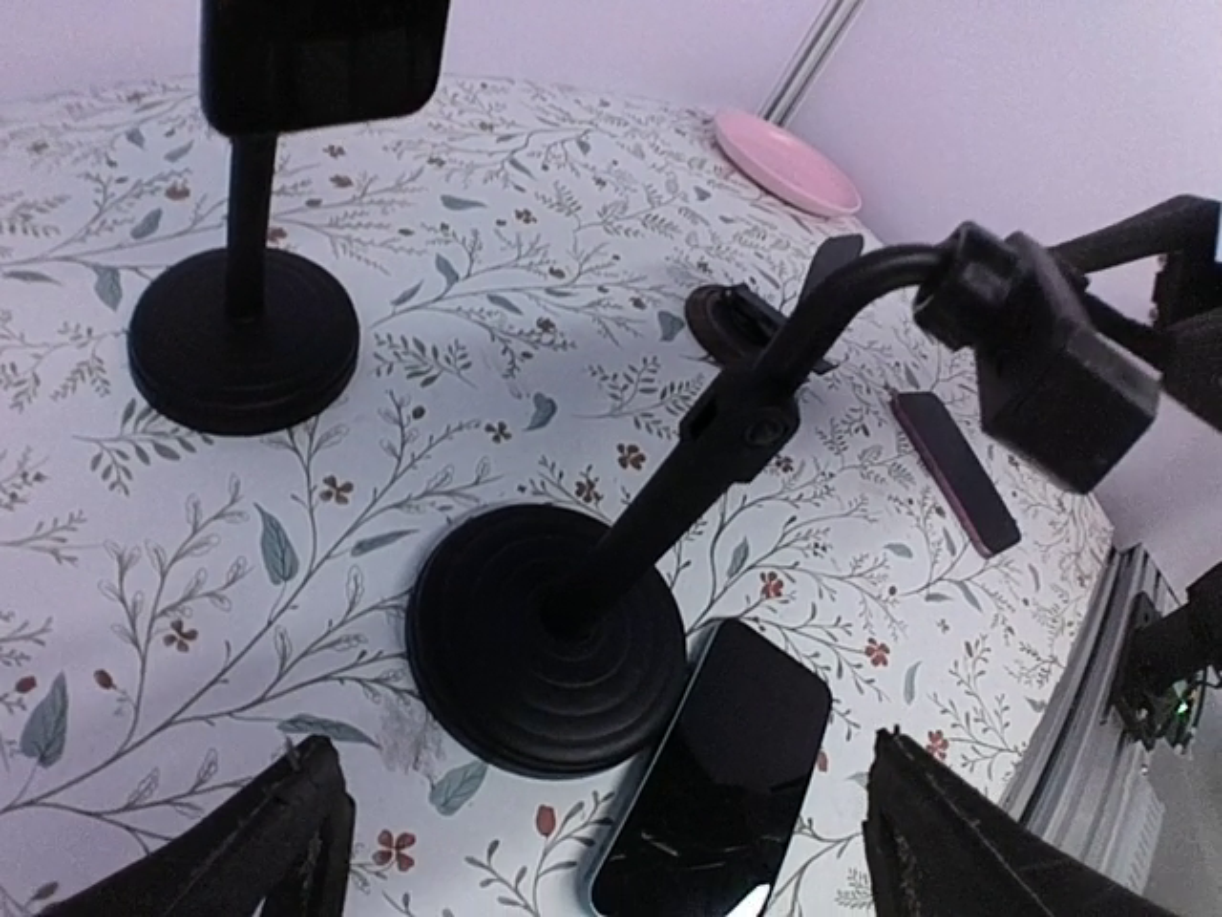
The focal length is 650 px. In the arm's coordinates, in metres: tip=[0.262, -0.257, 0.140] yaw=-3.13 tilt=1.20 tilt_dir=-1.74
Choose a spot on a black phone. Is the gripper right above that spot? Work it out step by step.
Black phone: at (298, 65)
Spot straight below the gripper: (444, 844)
Error right in the image ~ -0.098 m
Error up in the image ~ 0.138 m
Image right, in the arm's axes = (cos(yaw), sin(yaw)) = (cos(-3.13), sin(-3.13)) = (-1.000, -0.012)
Image up, in the arm's axes = (-sin(yaw), cos(yaw)) = (0.012, -1.000)
Move = error right * image right + error up * image up = -0.098 * (-1.000, -0.012) + 0.138 * (0.012, -1.000) = (0.100, -0.137) m
Target = tip + move = (0.262, -0.257) + (0.100, -0.137) = (0.362, -0.394) m
Length of the move = sqrt(0.100**2 + (-0.137)**2) = 0.170 m
Lined up (within 0.02 m)? 0.170 >= 0.02, so no
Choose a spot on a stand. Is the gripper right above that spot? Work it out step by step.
Stand: at (243, 335)
Spot straight below the gripper: (444, 844)
Error right in the image ~ -0.123 m
Error up in the image ~ 0.180 m
Image right, in the arm's axes = (cos(yaw), sin(yaw)) = (cos(-3.13), sin(-3.13)) = (-1.000, -0.012)
Image up, in the arm's axes = (-sin(yaw), cos(yaw)) = (0.012, -1.000)
Move = error right * image right + error up * image up = -0.123 * (-1.000, -0.012) + 0.180 * (0.012, -1.000) = (0.125, -0.179) m
Target = tip + move = (0.262, -0.257) + (0.125, -0.179) = (0.387, -0.436) m
Length of the move = sqrt(0.125**2 + (-0.179)**2) = 0.218 m
Lined up (within 0.02 m)? 0.218 >= 0.02, so no
